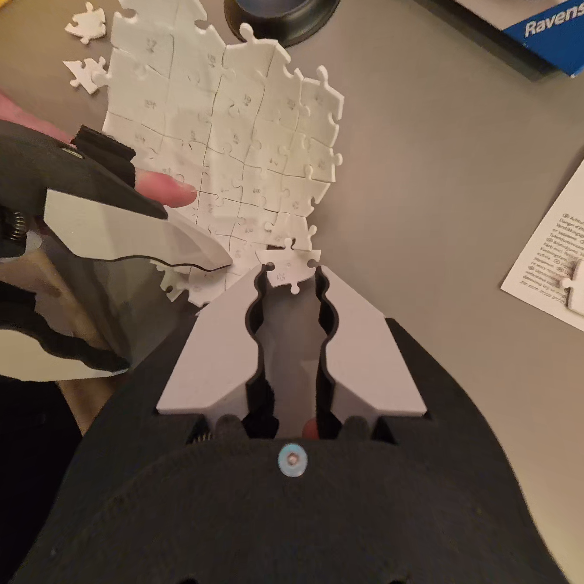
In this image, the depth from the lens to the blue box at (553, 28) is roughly 0.128 m.
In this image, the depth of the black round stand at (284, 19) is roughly 0.170 m.
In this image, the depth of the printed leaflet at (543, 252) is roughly 0.142 m.
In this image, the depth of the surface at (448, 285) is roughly 0.150 m.
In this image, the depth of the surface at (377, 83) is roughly 0.167 m.
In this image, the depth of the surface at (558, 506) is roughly 0.132 m.
